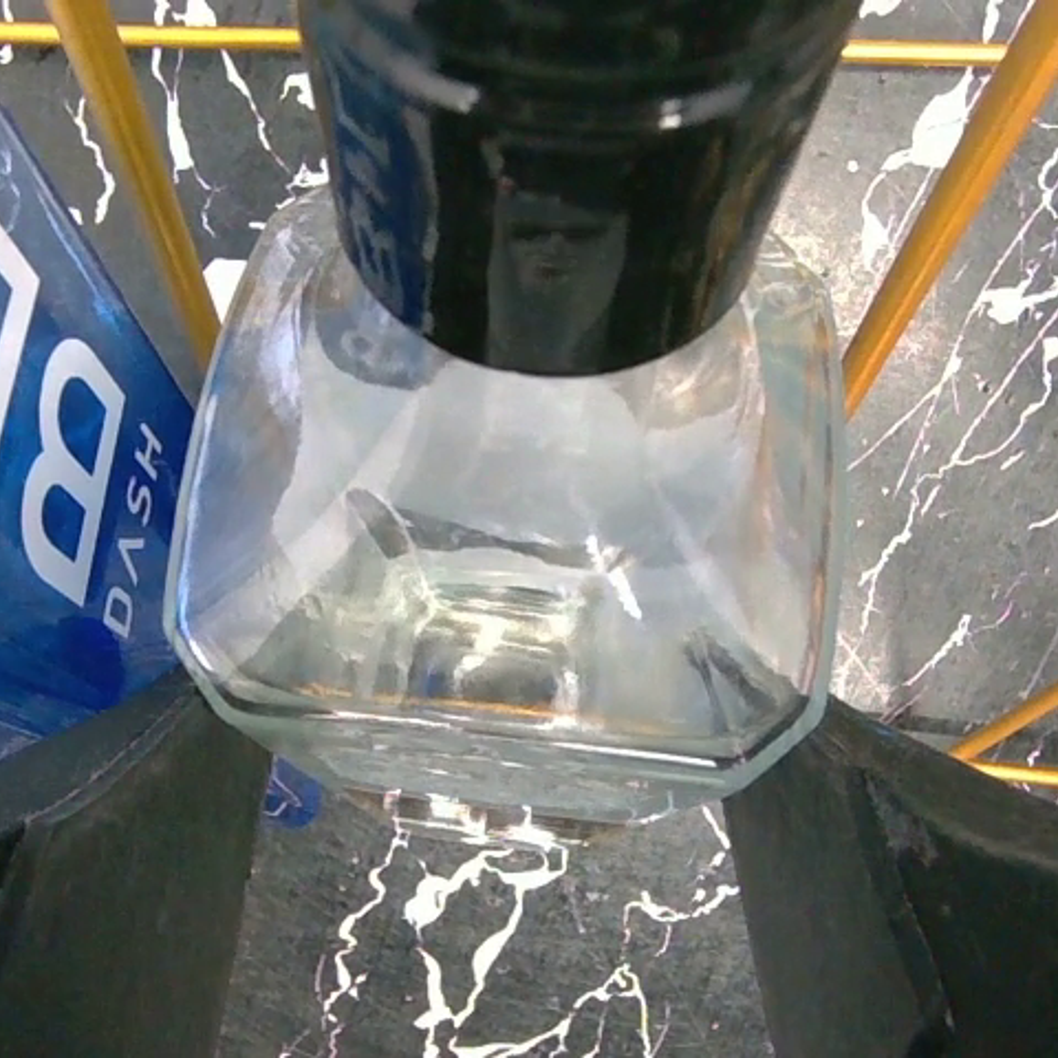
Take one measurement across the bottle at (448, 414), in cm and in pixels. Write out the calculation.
True size ≈ 6.7 cm
Endpoints: (200, 407), (841, 426)
Apparent size = sqrt((841 - 200)^2 + (426 - 407)^2) = 641 px
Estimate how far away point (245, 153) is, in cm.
24.6
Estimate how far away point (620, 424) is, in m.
0.087
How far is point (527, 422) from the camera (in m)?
0.086
